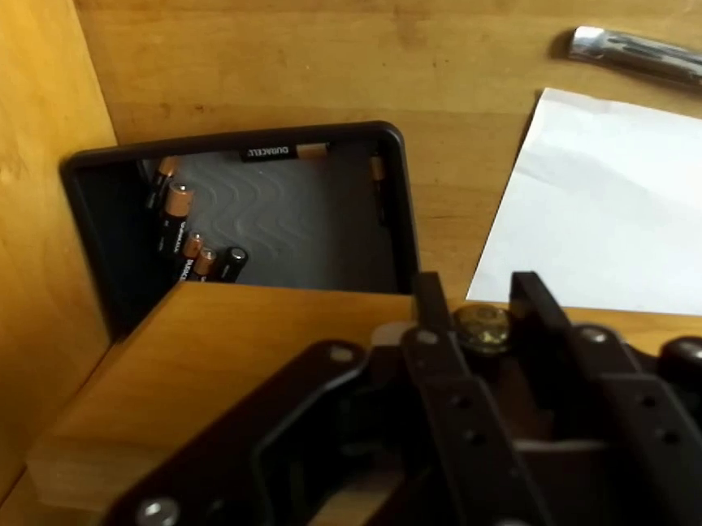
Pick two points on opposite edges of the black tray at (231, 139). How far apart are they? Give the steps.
True size ~ 17.5 cm
Edge pixels: (82, 250), (410, 195)
Apparent size = sqrt((410 - 82)**2 + (250 - 195)**2) = 333 px
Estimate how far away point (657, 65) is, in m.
0.280
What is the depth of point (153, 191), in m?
0.333
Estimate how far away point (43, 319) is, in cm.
28.8
